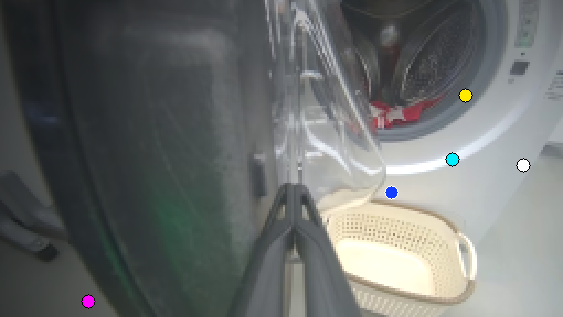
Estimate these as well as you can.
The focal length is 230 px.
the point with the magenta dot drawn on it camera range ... 525 mm.
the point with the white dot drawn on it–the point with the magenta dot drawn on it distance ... 970 mm.
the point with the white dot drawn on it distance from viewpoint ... 403 mm.
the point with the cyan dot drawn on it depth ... 441 mm.
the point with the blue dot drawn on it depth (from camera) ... 529 mm.
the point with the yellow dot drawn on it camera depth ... 389 mm.
